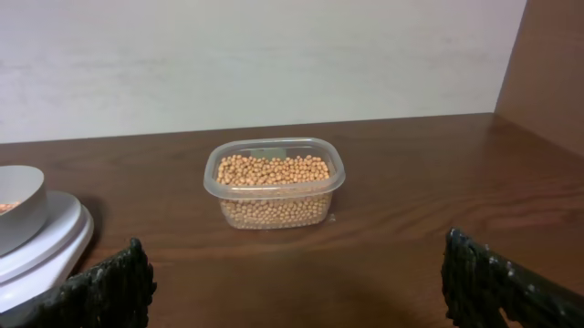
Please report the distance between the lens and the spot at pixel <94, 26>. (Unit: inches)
19.7 in
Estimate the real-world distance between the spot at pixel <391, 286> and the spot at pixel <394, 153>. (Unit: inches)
11.2 in
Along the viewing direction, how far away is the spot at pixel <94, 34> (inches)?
19.9 in
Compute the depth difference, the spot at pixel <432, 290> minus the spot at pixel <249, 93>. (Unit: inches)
-12.1 in
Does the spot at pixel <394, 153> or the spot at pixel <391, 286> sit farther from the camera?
the spot at pixel <394, 153>
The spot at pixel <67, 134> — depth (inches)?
22.9 in
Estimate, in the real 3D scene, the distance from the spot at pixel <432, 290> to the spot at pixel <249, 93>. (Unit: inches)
18.1 in
